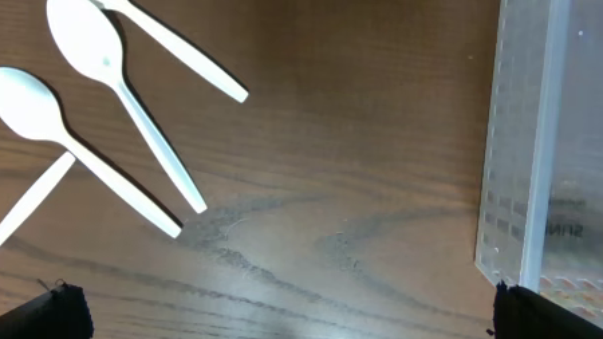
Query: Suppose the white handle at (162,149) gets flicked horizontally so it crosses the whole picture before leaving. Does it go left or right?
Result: right
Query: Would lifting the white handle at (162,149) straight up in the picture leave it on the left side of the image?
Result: yes
